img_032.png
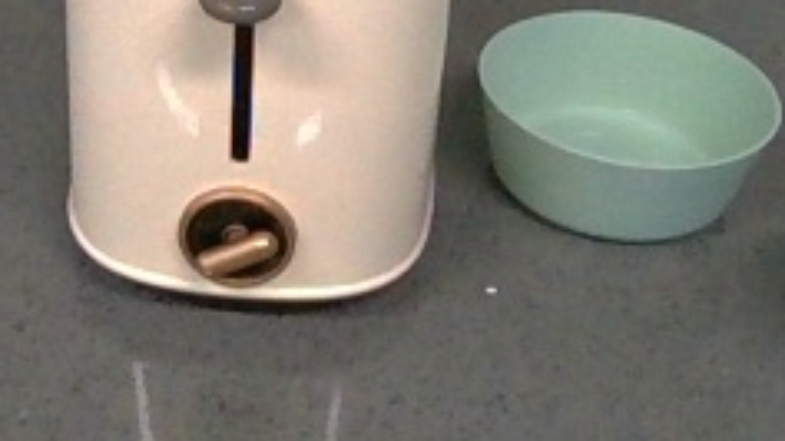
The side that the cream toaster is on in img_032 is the left.
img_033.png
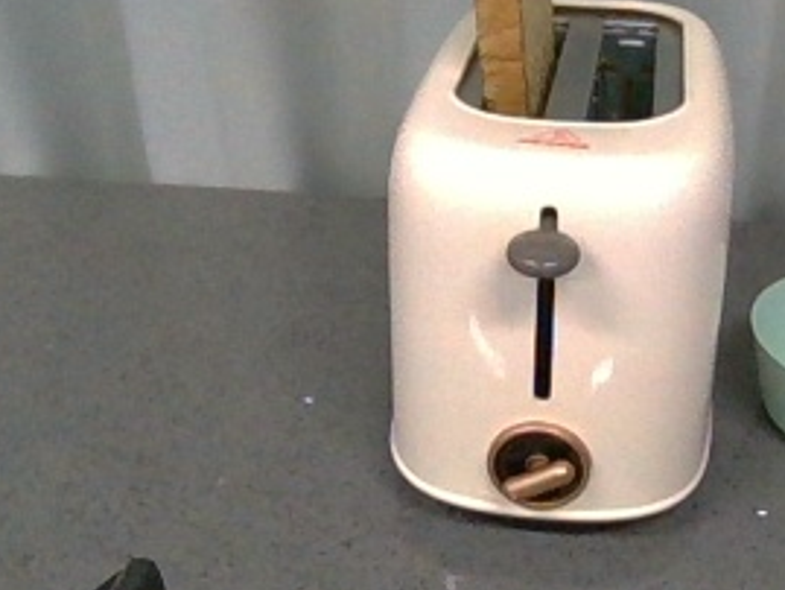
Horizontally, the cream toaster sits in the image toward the right.
